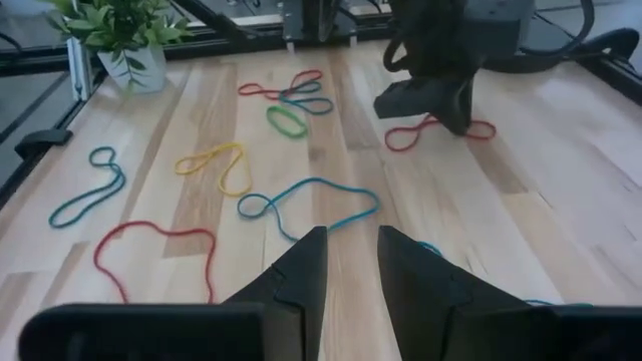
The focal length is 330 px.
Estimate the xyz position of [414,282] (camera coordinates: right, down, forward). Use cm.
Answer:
(2.1, 2.3, 7.5)

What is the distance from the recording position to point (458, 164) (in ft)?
1.11

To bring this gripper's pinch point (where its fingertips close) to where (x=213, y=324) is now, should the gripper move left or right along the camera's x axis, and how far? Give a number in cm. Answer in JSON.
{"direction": "left", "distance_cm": 2.3}

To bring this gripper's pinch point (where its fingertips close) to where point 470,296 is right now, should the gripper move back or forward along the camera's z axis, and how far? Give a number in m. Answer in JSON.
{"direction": "back", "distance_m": 0.047}

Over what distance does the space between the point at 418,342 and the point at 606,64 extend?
541 mm

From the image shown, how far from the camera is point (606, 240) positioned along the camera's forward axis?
0.874ft

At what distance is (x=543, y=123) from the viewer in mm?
379

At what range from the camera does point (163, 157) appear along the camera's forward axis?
1.234 feet

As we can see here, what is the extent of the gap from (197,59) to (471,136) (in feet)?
1.49

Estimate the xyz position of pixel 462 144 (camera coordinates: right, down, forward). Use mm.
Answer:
(156, -41, 361)

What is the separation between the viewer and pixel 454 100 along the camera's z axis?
329 millimetres

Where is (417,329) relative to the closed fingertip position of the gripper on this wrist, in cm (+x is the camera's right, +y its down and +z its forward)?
(1.1, 1.5, -3.5)

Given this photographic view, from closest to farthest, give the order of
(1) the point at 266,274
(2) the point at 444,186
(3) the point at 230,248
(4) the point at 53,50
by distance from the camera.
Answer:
(1) the point at 266,274 → (3) the point at 230,248 → (2) the point at 444,186 → (4) the point at 53,50

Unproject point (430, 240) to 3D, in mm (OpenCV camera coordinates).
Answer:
(92, 49, 277)

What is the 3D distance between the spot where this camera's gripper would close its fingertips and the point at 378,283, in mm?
159

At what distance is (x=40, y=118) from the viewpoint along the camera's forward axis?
0.45m

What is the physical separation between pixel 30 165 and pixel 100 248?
0.19 m

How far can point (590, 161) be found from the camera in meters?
0.33

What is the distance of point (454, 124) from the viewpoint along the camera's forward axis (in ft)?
1.18

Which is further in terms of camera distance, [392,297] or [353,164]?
[353,164]

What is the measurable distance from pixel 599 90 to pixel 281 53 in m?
0.46

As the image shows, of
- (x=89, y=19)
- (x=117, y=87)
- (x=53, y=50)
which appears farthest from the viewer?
(x=53, y=50)

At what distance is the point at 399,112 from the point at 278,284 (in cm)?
26.1

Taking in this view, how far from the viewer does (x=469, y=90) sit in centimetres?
35.1

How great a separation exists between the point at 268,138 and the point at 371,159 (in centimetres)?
12.5

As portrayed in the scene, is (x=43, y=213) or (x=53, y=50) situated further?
(x=53, y=50)

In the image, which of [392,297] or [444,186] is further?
[444,186]
